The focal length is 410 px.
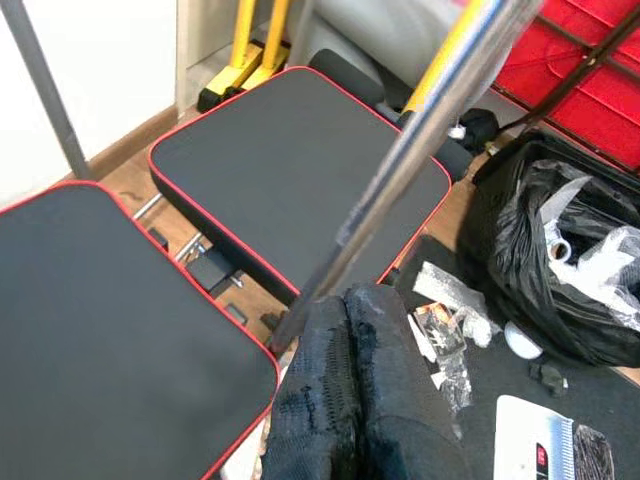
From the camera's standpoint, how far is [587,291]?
907mm

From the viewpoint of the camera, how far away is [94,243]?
0.34 meters

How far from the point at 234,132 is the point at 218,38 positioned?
880mm

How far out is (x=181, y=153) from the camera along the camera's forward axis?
16.49 inches

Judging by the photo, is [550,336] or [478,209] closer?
[550,336]

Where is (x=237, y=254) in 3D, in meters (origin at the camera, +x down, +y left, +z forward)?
(0.017, 0.088, 0.397)

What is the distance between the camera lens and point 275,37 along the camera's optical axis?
3.554 feet

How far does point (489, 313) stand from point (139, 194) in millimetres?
865

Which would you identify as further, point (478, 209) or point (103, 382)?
point (478, 209)

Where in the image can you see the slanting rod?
(419, 149)

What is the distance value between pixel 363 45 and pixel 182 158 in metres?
0.77

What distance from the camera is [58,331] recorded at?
0.958 feet

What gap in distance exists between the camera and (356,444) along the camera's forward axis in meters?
0.06

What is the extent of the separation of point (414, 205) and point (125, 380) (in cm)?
35.7

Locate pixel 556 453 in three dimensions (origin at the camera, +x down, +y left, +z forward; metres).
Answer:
(0.446, -0.473, 0.832)

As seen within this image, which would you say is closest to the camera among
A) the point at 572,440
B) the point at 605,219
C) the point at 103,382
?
the point at 103,382

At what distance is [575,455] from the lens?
80.3cm

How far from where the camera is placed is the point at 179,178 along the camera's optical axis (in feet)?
1.33
